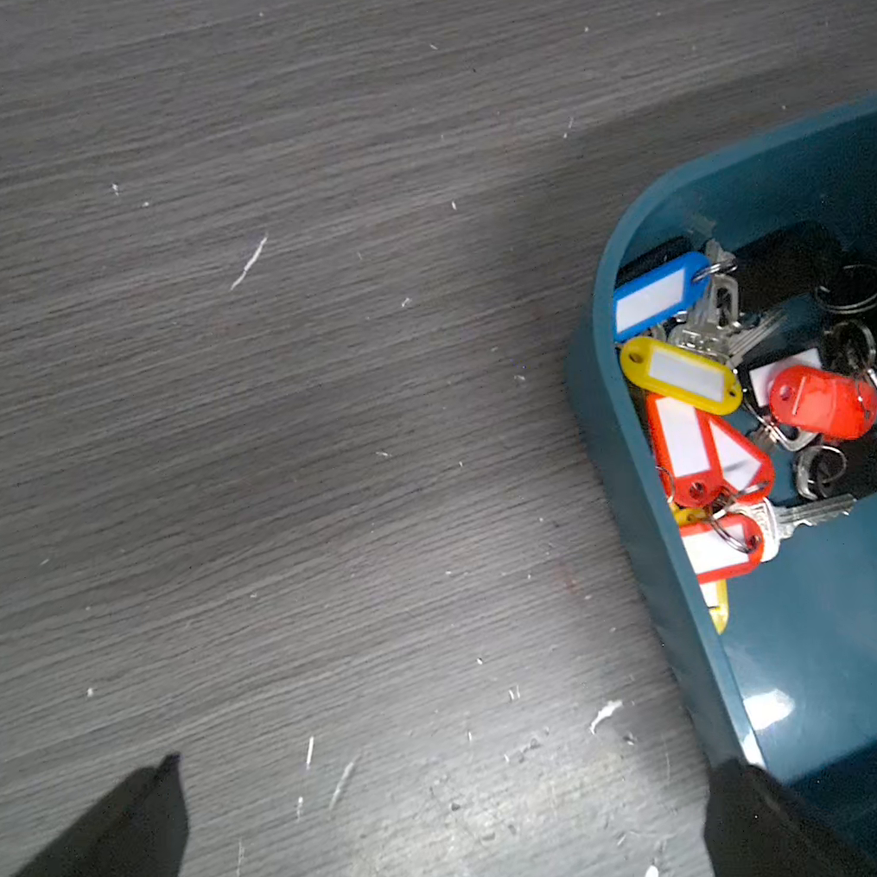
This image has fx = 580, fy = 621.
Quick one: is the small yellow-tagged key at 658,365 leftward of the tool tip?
no
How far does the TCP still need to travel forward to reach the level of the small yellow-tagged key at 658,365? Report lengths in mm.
152
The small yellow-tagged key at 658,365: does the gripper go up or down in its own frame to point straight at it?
up
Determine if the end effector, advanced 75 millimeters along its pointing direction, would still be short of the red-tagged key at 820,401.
yes
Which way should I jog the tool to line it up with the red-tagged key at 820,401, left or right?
right
